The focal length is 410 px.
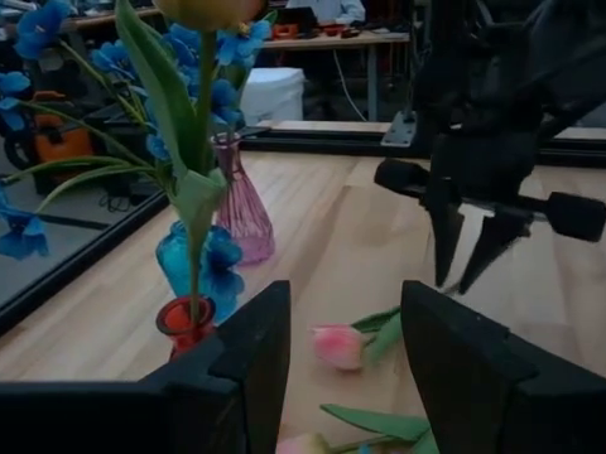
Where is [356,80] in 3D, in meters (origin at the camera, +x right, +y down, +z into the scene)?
(0.414, -1.132, 3.145)

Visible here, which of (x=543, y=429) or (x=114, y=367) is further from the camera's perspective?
(x=114, y=367)

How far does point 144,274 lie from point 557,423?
0.499m

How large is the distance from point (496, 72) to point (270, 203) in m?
0.376

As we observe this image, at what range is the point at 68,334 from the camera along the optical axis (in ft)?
1.371

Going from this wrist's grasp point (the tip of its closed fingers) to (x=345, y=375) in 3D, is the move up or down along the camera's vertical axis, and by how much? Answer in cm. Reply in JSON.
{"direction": "down", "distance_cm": 10.4}

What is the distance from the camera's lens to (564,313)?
37.1 cm

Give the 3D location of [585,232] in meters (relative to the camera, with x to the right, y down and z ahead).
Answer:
(0.204, 0.004, 0.288)

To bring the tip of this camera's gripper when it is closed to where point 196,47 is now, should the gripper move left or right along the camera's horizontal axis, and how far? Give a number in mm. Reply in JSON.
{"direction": "left", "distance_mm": 70}

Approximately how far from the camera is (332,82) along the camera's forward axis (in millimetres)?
3162

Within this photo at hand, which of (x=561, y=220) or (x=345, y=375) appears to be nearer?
(x=561, y=220)

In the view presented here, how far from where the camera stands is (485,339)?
0.233 ft

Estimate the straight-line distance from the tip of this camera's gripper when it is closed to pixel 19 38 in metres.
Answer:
0.236

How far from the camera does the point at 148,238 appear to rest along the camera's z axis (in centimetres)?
56.5

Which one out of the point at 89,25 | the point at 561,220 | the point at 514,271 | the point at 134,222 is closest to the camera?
the point at 561,220

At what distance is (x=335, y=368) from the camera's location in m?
0.347

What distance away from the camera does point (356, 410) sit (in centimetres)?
29.0

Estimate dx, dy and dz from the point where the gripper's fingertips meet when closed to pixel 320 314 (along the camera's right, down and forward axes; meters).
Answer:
(0.004, 0.067, 0.295)

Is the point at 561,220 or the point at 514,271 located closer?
the point at 561,220

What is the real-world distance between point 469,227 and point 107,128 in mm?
2264

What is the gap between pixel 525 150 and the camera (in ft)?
1.015

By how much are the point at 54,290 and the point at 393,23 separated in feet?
9.684

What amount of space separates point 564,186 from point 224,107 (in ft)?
1.726

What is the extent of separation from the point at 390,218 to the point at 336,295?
0.168 metres

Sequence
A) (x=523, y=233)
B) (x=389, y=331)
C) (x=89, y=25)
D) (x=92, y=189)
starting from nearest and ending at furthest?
(x=523, y=233)
(x=389, y=331)
(x=92, y=189)
(x=89, y=25)

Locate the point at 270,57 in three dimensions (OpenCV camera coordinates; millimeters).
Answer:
(-234, -1240, 2998)

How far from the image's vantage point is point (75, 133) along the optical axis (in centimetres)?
254.5
